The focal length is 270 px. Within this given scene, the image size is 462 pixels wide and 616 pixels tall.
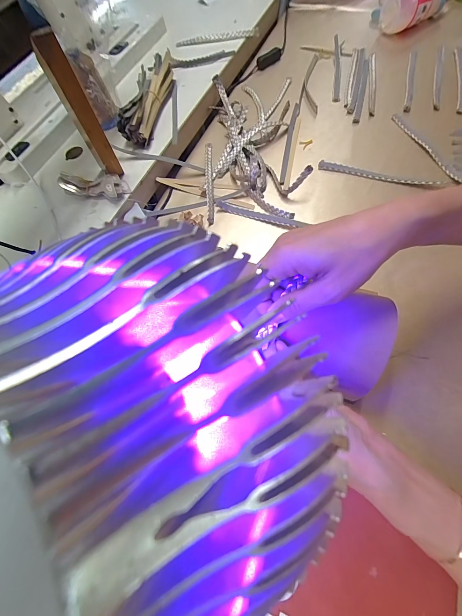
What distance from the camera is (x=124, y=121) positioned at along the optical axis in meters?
0.458

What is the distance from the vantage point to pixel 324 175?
455mm

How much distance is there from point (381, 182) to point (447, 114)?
197mm

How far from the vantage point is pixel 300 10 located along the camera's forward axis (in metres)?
0.678

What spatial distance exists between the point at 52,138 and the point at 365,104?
0.585 m

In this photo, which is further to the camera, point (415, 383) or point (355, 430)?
point (415, 383)

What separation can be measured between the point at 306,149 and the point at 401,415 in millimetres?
448

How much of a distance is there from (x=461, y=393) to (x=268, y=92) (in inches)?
26.95

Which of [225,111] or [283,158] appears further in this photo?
[225,111]

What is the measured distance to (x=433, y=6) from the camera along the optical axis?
564 millimetres

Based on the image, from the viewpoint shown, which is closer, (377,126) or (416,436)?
(416,436)

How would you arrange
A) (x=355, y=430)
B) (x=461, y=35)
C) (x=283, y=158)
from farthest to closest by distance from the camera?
(x=461, y=35) → (x=283, y=158) → (x=355, y=430)

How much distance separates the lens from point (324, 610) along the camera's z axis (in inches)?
9.90

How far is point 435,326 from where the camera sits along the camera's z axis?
0.338 metres

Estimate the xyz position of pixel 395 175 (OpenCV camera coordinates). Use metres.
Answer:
(0.262, -0.211, 0.431)

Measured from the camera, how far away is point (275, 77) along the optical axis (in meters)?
0.589

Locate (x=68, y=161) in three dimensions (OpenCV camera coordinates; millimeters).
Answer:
(-304, -276, 509)

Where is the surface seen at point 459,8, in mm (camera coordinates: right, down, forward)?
(506, -663, 599)

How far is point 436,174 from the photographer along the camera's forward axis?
1.367ft

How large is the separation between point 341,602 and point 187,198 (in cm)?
54.8

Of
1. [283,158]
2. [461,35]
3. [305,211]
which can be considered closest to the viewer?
[305,211]

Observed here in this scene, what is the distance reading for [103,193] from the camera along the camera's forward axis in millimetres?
445

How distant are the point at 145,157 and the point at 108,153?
0.070 m
